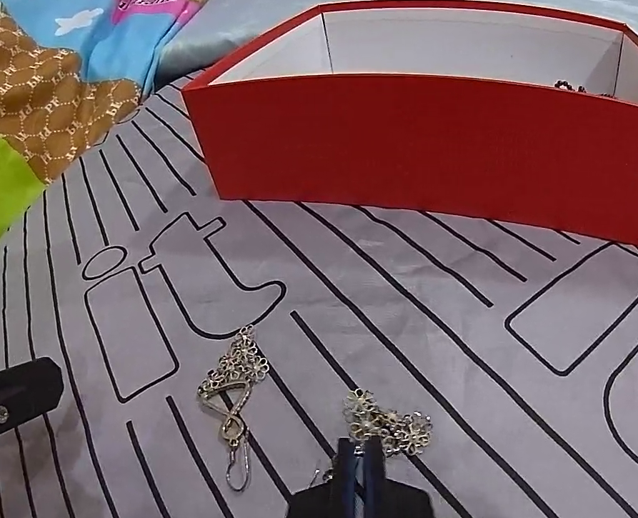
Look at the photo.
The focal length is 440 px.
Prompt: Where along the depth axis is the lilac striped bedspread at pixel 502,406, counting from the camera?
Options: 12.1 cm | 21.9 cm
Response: 12.1 cm

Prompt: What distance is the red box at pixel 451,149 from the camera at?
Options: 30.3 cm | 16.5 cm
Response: 16.5 cm

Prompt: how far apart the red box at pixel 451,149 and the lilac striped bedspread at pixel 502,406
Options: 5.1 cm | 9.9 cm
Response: 9.9 cm

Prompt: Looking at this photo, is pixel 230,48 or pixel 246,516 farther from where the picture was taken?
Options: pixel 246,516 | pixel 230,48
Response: pixel 230,48

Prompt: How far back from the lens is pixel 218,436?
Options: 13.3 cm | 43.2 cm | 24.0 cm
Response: 13.3 cm

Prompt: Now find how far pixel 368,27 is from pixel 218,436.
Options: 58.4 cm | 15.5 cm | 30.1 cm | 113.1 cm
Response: 30.1 cm

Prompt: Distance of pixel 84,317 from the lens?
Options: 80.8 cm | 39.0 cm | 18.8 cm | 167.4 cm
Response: 18.8 cm

